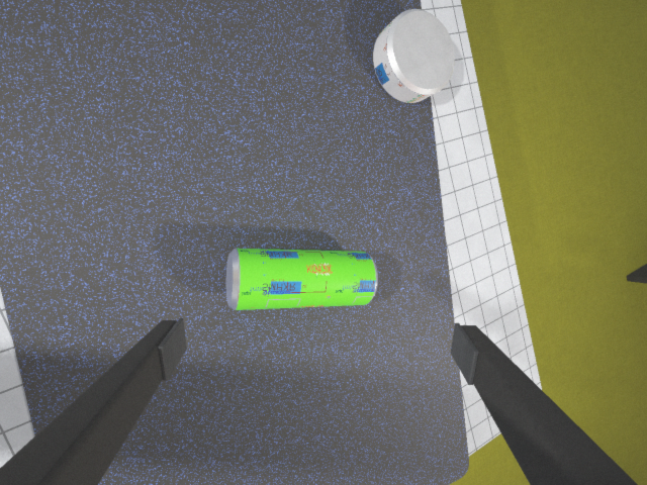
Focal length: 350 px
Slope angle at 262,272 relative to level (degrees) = 19
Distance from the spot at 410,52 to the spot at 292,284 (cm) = 26
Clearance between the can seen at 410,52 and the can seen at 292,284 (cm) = 17
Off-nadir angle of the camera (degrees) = 22
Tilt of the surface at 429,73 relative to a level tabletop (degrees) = 0
